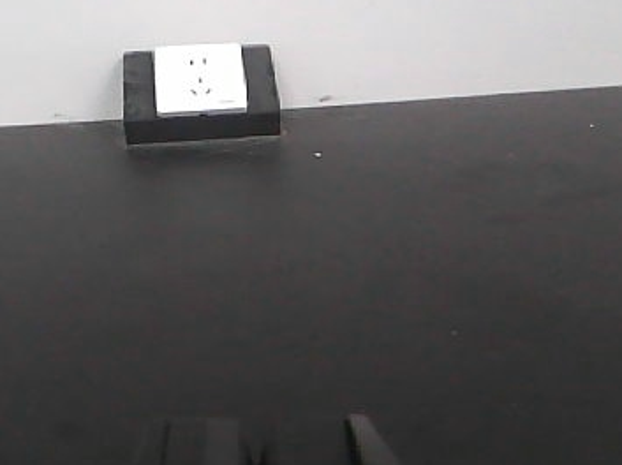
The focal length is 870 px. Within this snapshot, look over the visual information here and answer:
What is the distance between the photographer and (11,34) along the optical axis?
84.0 centimetres

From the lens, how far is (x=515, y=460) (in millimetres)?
371

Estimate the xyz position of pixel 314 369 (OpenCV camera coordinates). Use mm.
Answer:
(2, 68, 434)

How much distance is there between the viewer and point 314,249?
0.558 metres

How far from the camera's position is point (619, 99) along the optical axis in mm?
820

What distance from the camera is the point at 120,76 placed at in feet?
2.874

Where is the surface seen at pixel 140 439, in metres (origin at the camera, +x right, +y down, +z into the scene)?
(-0.076, 0.092, 0.381)

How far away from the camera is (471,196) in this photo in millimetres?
634

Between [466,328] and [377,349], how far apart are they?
0.172ft

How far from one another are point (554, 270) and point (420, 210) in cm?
11.4

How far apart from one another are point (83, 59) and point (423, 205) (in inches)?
16.52

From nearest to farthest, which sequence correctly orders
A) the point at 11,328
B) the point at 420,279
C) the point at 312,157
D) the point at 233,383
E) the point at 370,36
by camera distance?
the point at 233,383, the point at 11,328, the point at 420,279, the point at 312,157, the point at 370,36

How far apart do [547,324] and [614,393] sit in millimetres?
65

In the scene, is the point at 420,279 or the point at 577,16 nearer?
the point at 420,279

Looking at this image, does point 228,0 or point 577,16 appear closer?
point 228,0

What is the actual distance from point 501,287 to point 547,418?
12.3 cm

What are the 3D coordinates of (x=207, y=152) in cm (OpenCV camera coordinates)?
(-8.7, -6.7, 72.5)

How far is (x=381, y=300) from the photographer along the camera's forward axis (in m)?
0.497

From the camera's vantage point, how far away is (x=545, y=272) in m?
0.527

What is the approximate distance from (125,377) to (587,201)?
0.360 m

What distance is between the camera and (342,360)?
441 mm

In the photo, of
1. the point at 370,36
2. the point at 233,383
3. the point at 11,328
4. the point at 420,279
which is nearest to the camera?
the point at 233,383

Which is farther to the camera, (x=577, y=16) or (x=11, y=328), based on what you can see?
(x=577, y=16)
